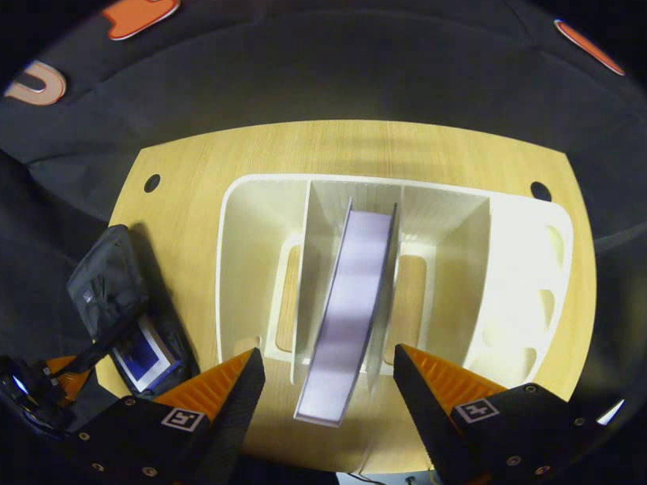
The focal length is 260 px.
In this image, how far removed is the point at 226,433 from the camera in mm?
66

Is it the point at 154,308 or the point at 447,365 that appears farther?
the point at 154,308

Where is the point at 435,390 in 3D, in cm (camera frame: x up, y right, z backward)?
(-7.3, 5.0, -8.4)

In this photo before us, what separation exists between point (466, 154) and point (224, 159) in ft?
1.540

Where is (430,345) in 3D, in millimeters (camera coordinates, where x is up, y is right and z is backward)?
(-161, 151, -303)

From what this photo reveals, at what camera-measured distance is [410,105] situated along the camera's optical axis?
33.0cm

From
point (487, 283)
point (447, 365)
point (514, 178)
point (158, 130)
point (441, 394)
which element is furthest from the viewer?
point (158, 130)

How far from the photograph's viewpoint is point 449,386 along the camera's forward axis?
8.6cm

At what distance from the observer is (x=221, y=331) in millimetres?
245

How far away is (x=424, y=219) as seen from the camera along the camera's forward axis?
0.866 feet

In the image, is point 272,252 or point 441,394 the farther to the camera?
point 272,252

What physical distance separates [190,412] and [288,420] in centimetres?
37.2

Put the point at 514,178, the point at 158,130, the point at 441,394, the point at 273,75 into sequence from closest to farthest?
the point at 441,394, the point at 273,75, the point at 514,178, the point at 158,130

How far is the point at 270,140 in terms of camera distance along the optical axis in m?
0.457

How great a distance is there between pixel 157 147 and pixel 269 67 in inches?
18.99

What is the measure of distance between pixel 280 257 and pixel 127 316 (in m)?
0.303

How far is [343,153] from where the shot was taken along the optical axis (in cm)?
41.3

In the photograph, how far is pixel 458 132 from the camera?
0.383m

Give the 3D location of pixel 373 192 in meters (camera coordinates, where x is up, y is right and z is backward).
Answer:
(0.051, 0.045, -0.220)

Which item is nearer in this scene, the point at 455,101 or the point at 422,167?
the point at 455,101

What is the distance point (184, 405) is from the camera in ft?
0.235

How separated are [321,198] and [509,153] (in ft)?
1.314

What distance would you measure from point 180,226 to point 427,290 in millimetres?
468
